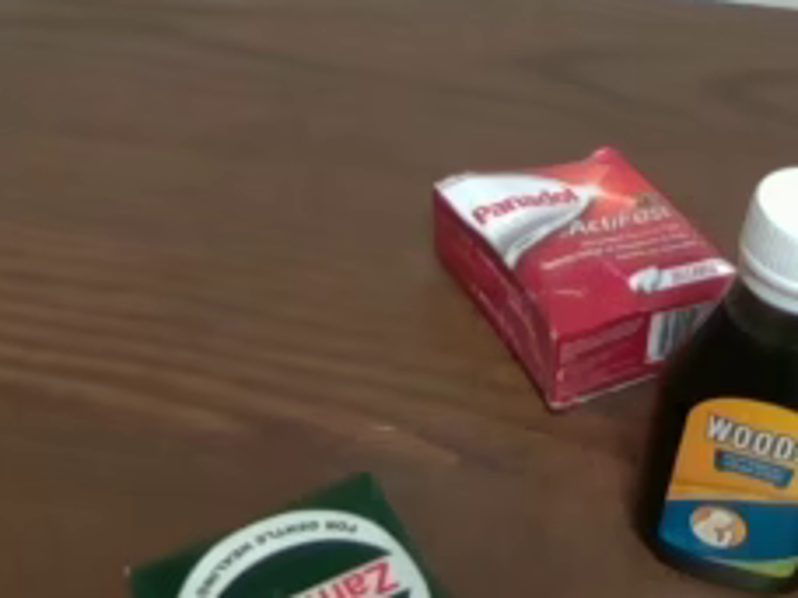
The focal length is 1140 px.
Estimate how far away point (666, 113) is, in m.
0.502
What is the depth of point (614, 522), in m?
0.307
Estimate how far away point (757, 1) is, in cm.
60.5
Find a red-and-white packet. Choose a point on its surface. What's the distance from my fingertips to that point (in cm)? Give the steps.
Where the fingertips would meet: pixel (467, 554), depth ≈ 9.5 cm
Red-and-white packet: pixel (575, 253), depth ≈ 35.1 cm
Forward = object depth - fingertip depth = 35.1 - 9.5 = 25.6 cm
Right of the fingertips ≈ 3.1 cm
Down from the fingertips ≈ -0.3 cm
Distance = sqrt(forward^2 + right^2 + down^2) = sqrt(25.6^2 + 3.1^2 + (-0.3)^2) = 25.8 cm
